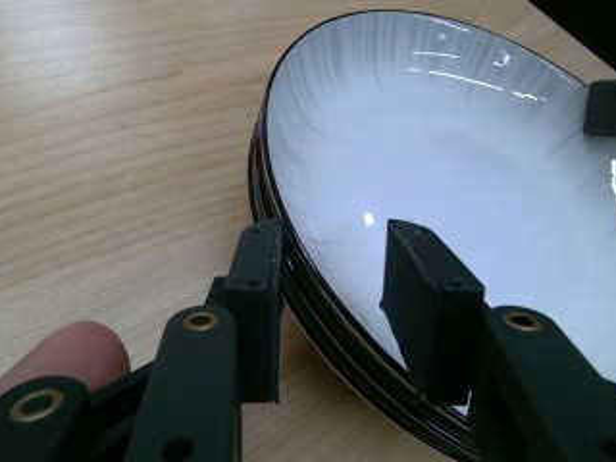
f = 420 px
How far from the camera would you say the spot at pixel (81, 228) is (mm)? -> About 140 mm.
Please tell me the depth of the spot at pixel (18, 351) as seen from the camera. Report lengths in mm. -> About 116 mm.
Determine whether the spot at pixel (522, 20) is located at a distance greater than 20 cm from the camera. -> Yes.
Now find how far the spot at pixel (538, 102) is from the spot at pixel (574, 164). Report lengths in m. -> About 0.034 m.
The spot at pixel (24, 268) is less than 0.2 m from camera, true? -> Yes.
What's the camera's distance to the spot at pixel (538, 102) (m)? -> About 0.197 m.
